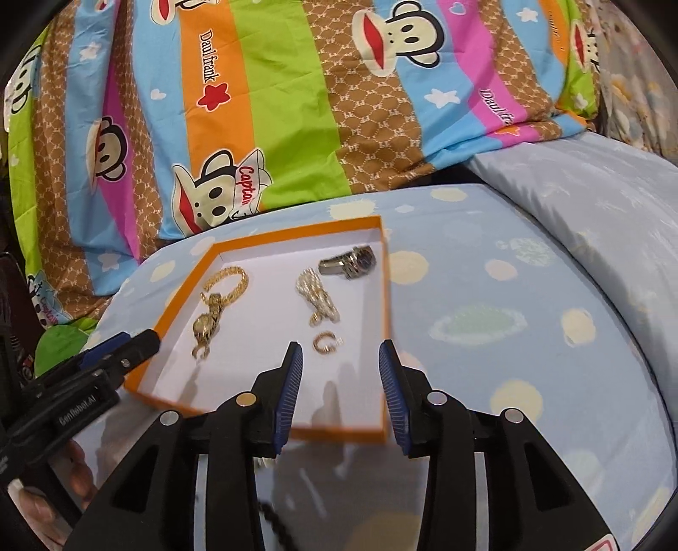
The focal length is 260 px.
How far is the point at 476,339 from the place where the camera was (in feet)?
0.532

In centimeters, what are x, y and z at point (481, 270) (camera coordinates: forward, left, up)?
(20.9, -12.4, 1.3)

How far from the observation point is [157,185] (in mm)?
435

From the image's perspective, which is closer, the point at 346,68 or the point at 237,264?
the point at 237,264

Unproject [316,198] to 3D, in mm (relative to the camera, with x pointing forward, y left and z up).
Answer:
(413, 40, 143)

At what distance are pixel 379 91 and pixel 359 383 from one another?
0.473 meters

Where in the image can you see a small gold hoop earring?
(326, 342)

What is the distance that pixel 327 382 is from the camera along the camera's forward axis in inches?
6.54

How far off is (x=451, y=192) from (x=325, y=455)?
1.159 feet

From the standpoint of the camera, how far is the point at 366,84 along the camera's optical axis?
383 millimetres

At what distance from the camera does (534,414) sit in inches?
4.32

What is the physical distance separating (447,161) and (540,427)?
0.384 m

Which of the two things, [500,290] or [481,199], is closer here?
[500,290]

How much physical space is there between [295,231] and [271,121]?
10.57 inches

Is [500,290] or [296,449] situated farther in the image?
[500,290]

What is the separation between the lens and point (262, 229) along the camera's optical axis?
1.186 feet

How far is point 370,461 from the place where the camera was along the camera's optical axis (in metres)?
0.120

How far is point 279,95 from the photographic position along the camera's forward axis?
38.1cm
